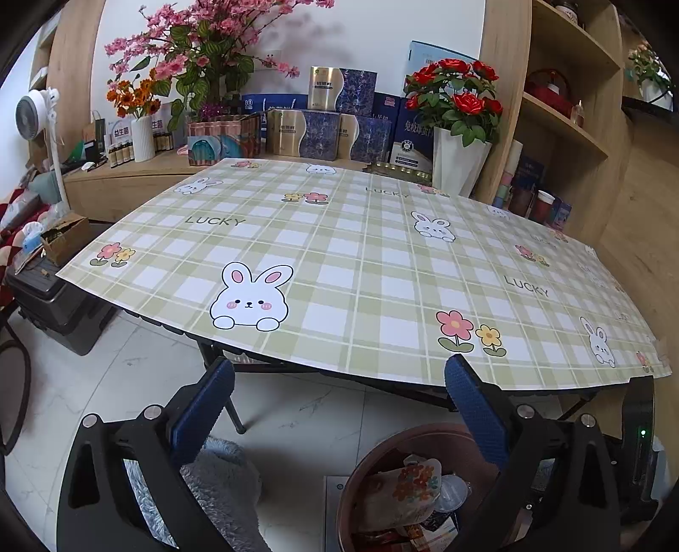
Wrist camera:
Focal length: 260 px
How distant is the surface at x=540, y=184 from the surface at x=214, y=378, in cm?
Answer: 122.3 cm
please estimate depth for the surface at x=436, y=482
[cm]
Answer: 24.6 cm
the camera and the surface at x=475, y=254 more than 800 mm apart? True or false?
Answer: False
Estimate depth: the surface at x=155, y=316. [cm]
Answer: 19.4 cm
